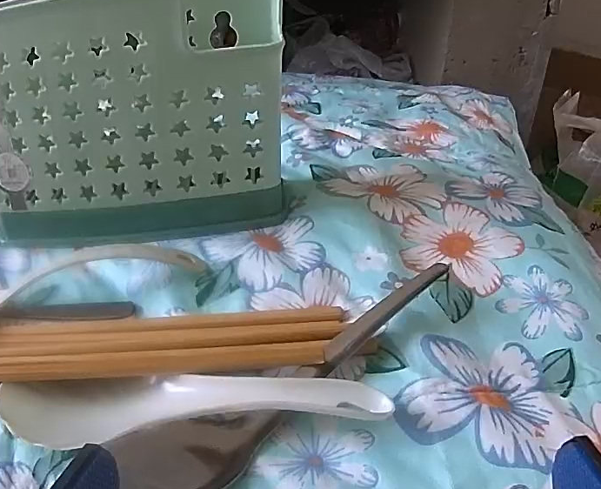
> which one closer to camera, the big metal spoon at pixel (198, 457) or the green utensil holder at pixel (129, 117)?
the big metal spoon
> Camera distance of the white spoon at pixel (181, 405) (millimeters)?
203 millimetres
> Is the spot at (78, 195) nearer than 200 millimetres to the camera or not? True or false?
false
